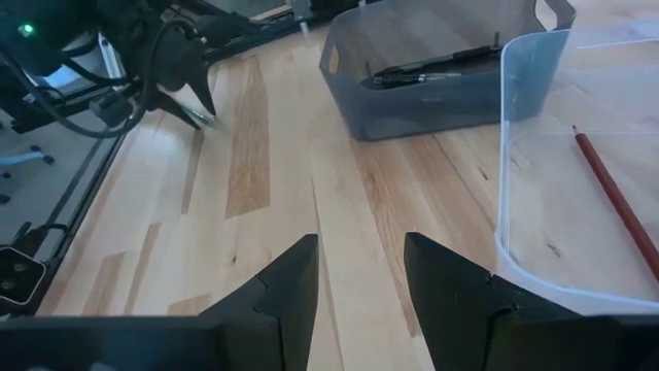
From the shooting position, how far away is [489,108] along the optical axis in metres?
0.29

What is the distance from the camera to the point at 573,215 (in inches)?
8.75

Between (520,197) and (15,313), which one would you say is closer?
(520,197)

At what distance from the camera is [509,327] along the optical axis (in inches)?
2.13

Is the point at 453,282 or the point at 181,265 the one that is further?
the point at 181,265

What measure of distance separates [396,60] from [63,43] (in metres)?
0.35

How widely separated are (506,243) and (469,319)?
0.18 meters

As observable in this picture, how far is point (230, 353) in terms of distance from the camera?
3.7 centimetres

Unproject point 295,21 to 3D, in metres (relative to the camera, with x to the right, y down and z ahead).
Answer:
(-0.062, -0.290, 0.583)

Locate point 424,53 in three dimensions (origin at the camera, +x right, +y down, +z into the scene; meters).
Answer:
(0.116, -0.165, 0.410)

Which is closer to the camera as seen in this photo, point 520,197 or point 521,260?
point 521,260

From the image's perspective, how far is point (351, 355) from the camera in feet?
0.67

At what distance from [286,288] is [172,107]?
41.2cm

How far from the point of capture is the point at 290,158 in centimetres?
35.3

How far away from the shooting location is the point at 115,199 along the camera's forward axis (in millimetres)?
394

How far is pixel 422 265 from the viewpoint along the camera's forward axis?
0.291 ft

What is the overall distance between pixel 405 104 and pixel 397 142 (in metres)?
0.04
